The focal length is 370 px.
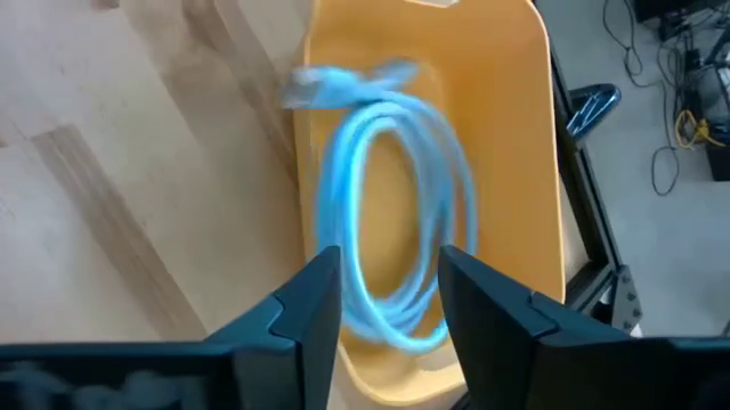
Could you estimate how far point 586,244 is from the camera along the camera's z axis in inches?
13.87

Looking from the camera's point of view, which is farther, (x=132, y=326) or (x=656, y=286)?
(x=656, y=286)

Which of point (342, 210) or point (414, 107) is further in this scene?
point (414, 107)

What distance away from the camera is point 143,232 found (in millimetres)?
183

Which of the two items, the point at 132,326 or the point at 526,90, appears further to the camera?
the point at 526,90

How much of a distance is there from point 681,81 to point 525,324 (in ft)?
9.433

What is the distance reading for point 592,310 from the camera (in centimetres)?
33.7

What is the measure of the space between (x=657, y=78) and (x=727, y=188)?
103.3 cm

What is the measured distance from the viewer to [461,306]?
8.8 centimetres

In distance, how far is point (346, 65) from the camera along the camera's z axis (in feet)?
0.762

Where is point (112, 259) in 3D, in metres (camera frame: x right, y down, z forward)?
(-0.121, 0.026, 0.177)

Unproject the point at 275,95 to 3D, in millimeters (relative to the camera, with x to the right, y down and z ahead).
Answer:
(-51, -64, 216)

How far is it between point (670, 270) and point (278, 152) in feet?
8.403

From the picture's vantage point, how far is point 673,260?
205.1 centimetres

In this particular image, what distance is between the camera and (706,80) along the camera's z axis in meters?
2.098

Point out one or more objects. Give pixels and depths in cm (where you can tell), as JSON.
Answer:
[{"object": "orange bin", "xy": [501, 136], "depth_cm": 23.8}, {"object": "light blue coiled USB cable", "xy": [394, 194]}]

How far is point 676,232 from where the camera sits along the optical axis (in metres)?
2.079

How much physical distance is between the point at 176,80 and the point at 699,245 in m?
2.948
